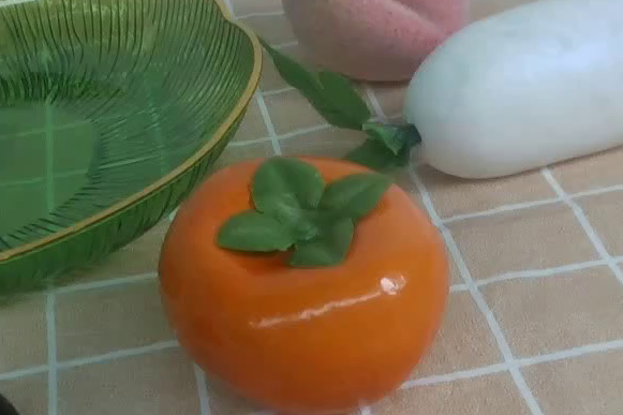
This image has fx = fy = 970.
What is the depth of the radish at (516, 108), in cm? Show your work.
Actual size ≈ 5.8 cm
Endpoints: (499, 13), (527, 169)
Size in the image = √((527 − 499)² + (169 − 13)²) = 158 px
Depth = focal length × actual size / size in the image = 970 × 5.8 / 158 = 35.6 cm
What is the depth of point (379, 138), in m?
0.339
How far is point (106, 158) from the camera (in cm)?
42.0
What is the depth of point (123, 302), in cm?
34.7
